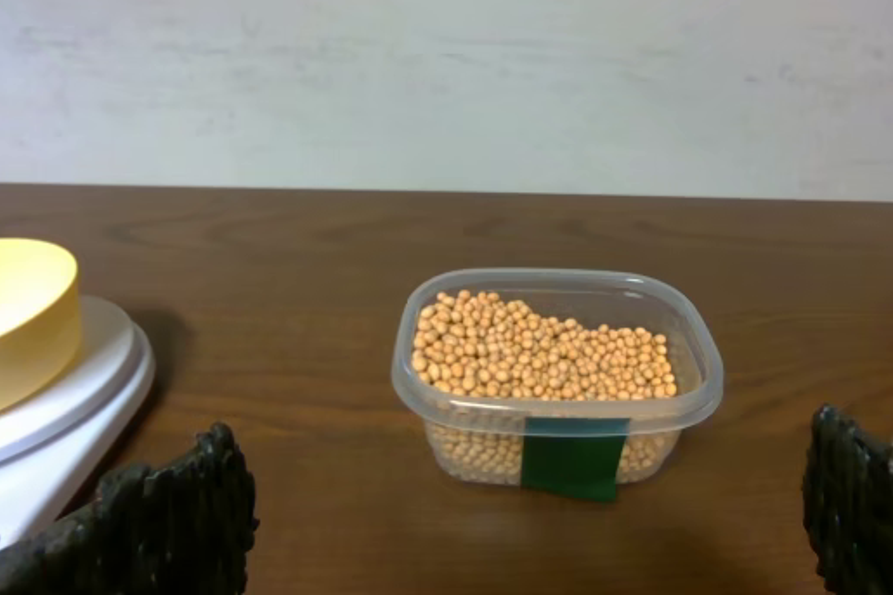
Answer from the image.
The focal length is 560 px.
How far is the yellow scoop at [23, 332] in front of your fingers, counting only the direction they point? 15.1 centimeters ahead.
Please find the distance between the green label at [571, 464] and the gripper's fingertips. 18.6 centimeters in a straight line.
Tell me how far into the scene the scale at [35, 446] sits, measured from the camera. 26.8 centimeters, roughly.
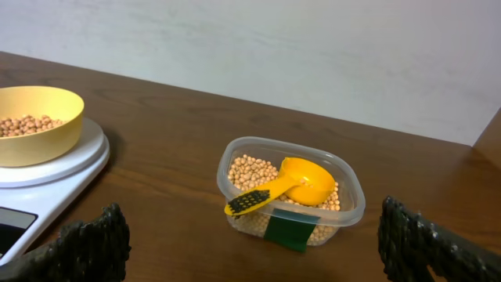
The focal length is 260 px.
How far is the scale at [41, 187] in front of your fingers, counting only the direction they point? 14.6 centimeters ahead.
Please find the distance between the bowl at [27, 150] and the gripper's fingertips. 26.5 centimeters in a straight line.
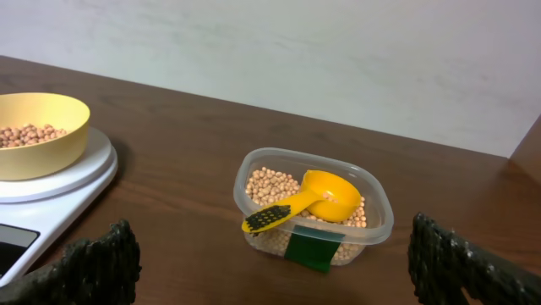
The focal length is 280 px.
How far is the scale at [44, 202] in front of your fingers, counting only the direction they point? 14.7 centimeters ahead.
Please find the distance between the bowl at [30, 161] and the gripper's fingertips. 26.4 centimeters in a straight line.
